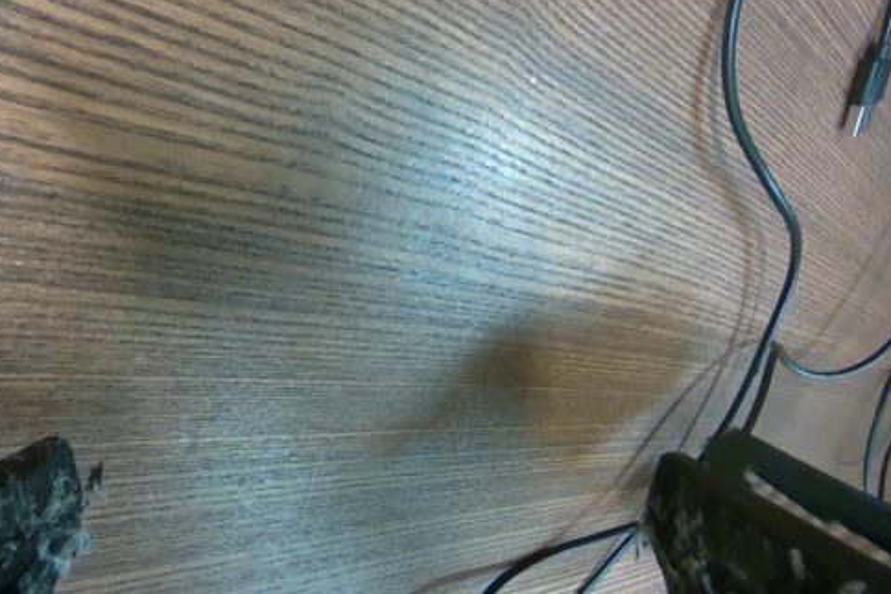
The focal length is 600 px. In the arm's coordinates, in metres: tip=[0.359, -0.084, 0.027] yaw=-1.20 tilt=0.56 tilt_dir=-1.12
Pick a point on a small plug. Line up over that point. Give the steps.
Small plug: at (873, 71)
Where the gripper would land: (264, 354)
Gap right in the image ≈ 0.243 m
Gap up in the image ≈ 0.047 m
Image right, in the arm's axes = (cos(yaw), sin(yaw)) = (cos(-1.20), sin(-1.20)) = (0.362, -0.932)
Image up, in the arm's axes = (-sin(yaw), cos(yaw)) = (0.932, 0.362)
Move = gap right × image right + gap up × image up = 0.243 × (0.362, -0.932) + 0.047 × (0.932, 0.362) = (0.132, -0.209) m
New position = tip + move = (0.359, -0.084) + (0.132, -0.209) = (0.491, -0.293) m
Length of the move = √(0.132² + (-0.209)²) = 0.247 m
Lined up before moving (within 0.02 m)? 0.247 ≥ 0.02, so no
